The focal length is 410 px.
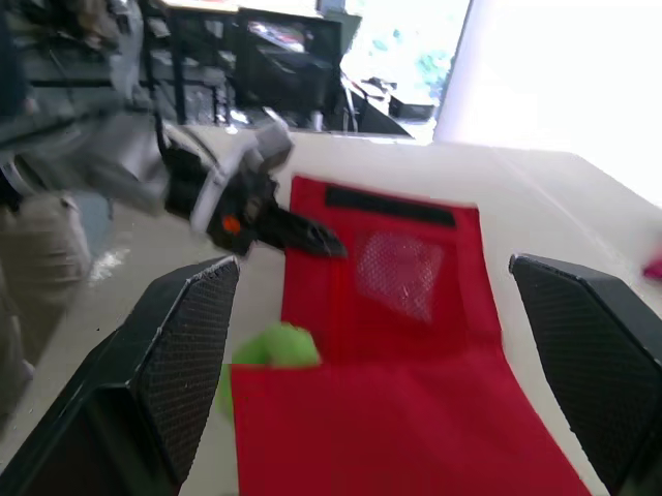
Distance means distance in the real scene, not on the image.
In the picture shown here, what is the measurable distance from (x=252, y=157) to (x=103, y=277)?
17.3 centimetres

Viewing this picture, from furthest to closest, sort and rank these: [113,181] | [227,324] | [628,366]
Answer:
[113,181] > [227,324] > [628,366]

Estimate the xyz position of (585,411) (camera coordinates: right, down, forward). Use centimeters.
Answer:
(4.6, 3.0, 7.2)

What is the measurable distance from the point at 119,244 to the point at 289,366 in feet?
0.814

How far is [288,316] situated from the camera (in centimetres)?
31.0

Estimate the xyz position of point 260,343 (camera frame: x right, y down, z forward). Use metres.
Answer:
(-0.050, 0.068, 0.279)

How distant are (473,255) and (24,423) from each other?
366 mm

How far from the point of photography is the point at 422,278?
357 millimetres

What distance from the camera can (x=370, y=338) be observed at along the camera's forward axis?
0.313m

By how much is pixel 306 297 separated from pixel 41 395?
0.194 metres

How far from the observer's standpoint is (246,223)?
1.029 ft

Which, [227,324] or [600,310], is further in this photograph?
[227,324]

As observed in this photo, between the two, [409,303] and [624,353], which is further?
[409,303]

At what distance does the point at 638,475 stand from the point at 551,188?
697mm

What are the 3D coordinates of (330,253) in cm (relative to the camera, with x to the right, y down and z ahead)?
(-0.2, 0.7, 34.0)

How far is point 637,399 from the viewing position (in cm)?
6.1

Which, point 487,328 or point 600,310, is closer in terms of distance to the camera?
point 600,310

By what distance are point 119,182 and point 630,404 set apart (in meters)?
0.324

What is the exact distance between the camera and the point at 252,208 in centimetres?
31.5

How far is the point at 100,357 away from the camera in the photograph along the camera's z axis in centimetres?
6.1

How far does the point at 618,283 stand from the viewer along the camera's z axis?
7.4 cm

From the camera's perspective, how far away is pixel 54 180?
307 mm

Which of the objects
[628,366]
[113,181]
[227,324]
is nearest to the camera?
[628,366]
